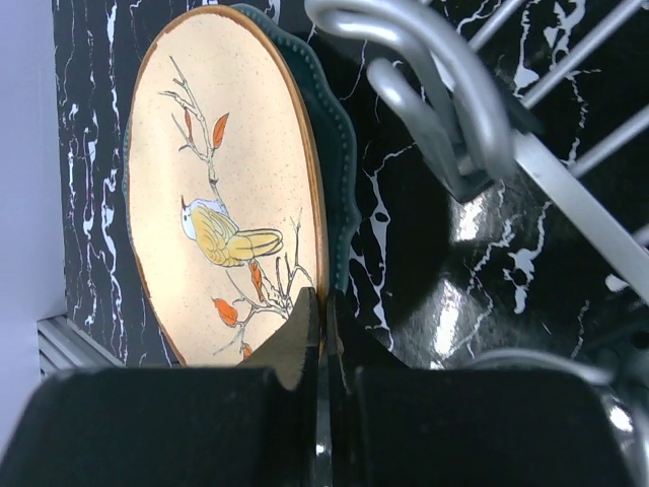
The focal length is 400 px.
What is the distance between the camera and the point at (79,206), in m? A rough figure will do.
0.39 meters
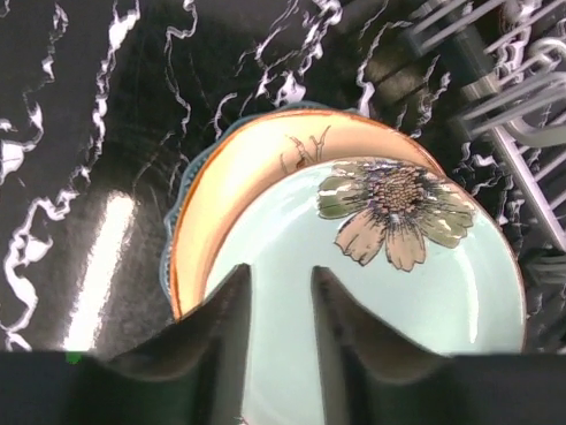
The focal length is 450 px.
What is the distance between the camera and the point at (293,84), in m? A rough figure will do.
0.32 meters
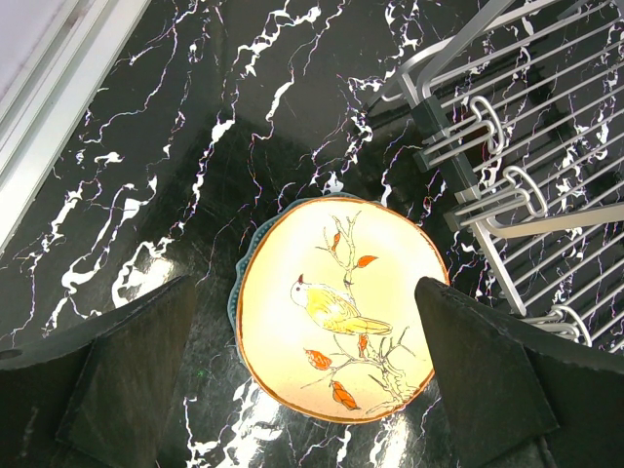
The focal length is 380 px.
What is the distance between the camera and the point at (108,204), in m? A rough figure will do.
0.33 meters
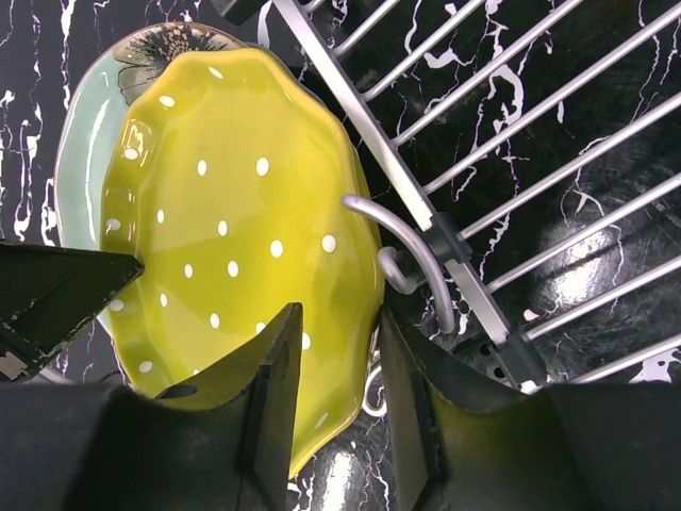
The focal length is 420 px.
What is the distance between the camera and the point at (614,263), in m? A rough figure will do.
0.18 meters
